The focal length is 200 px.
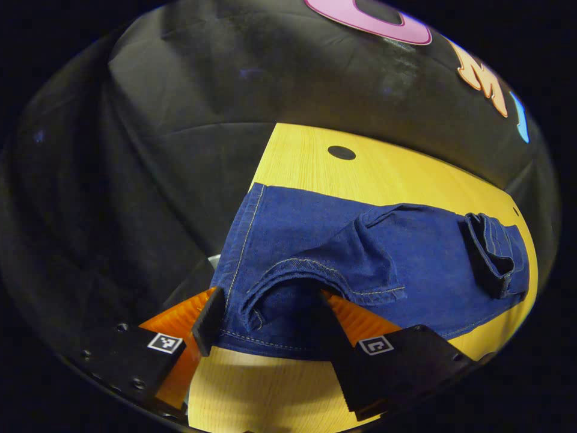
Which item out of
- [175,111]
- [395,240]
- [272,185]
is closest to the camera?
[395,240]

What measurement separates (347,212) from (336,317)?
156 millimetres

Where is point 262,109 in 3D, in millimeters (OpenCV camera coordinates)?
(-56, -288, 386)

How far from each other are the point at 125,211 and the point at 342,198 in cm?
50.2

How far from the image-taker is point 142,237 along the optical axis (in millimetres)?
422

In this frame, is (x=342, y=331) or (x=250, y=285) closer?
(x=342, y=331)

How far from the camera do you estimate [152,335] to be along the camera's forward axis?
0.184 ft

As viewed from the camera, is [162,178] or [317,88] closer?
[317,88]

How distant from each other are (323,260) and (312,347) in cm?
9.0

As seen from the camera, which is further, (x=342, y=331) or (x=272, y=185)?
(x=272, y=185)

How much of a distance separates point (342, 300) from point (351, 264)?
5.9 centimetres

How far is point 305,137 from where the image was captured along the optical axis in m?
0.389

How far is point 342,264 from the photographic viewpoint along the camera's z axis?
17.4 centimetres

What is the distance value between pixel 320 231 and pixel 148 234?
495 millimetres

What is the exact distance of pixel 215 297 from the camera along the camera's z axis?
12.0 centimetres

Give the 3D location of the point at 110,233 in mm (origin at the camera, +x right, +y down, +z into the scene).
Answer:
(-432, 43, 317)

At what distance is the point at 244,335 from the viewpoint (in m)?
0.121

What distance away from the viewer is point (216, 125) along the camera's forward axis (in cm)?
40.9

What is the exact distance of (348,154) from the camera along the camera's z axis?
0.352 metres

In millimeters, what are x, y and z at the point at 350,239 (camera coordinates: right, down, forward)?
(66, 28, 197)

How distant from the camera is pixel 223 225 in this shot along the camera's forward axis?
0.701 m

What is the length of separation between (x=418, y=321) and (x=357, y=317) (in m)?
0.109

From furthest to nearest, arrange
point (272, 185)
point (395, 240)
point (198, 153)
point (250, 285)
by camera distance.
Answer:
1. point (198, 153)
2. point (272, 185)
3. point (395, 240)
4. point (250, 285)
